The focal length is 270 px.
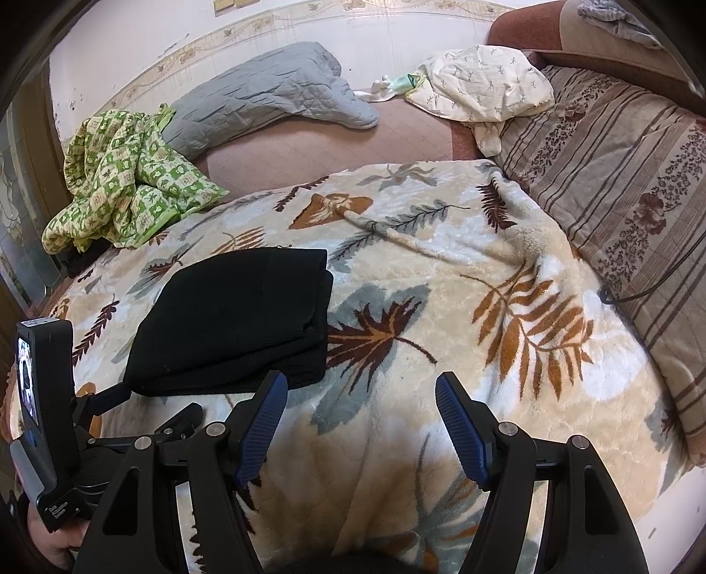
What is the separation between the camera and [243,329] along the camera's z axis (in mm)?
183

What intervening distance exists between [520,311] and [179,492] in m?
0.32

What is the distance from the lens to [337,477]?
15.0 centimetres

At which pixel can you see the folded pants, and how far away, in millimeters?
[238,322], 198 millimeters

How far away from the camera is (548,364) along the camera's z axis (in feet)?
0.55

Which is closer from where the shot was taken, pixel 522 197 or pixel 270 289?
pixel 270 289

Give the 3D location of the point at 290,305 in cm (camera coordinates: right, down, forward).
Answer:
(-5.5, 0.2, 21.1)

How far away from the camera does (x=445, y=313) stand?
235mm

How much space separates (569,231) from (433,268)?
22.6cm

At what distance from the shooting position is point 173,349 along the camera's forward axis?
0.585 ft

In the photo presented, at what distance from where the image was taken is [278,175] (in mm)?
587

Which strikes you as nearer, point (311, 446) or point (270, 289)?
point (311, 446)

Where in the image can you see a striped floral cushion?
(617, 198)

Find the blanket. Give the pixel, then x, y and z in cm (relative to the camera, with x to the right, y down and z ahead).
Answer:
(485,308), at (11.5, 0.5, 23.1)

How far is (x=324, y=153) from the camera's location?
56.4cm

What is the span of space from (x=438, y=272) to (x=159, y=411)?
31.3 cm

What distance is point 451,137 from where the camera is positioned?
0.54 meters

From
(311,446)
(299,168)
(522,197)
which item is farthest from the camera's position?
(299,168)

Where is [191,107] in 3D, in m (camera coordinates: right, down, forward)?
(-0.446, -0.517, 0.474)

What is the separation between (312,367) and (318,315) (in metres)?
0.04
